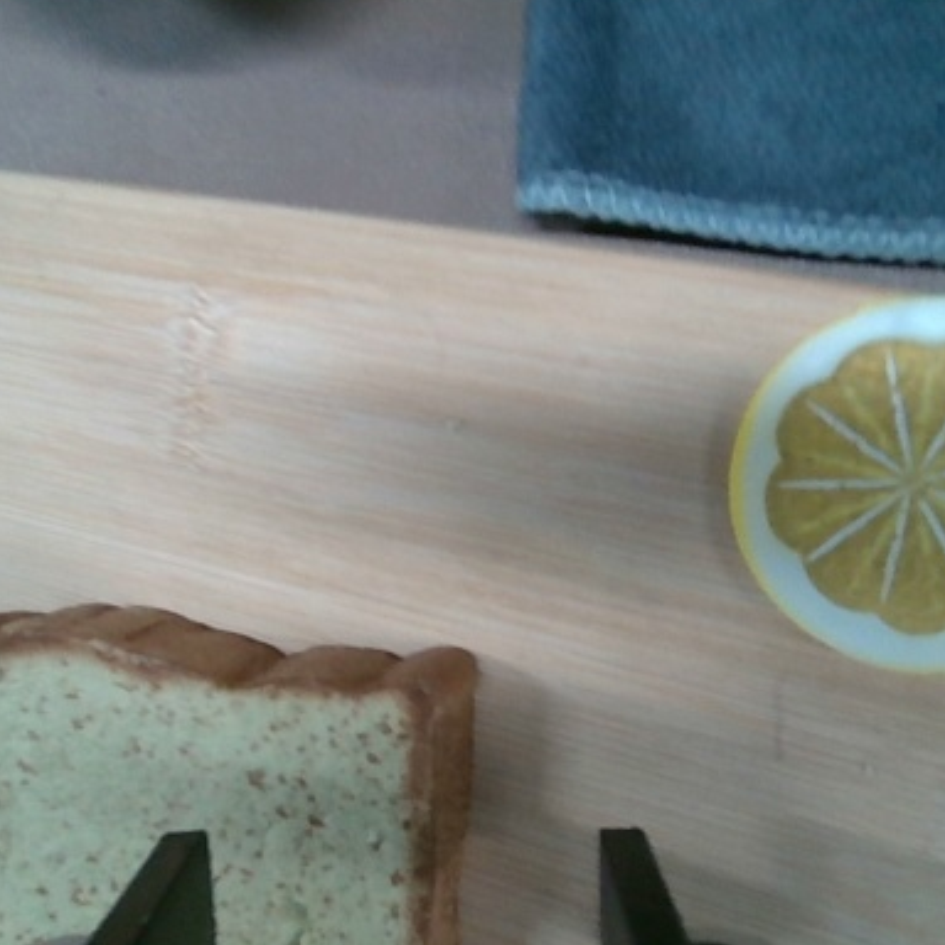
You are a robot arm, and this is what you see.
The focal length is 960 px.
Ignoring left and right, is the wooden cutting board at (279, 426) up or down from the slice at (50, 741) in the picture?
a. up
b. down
a
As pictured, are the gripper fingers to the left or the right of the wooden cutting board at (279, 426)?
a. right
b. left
a
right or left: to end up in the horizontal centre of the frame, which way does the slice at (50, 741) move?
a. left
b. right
b
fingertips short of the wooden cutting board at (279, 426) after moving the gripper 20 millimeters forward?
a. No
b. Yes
b
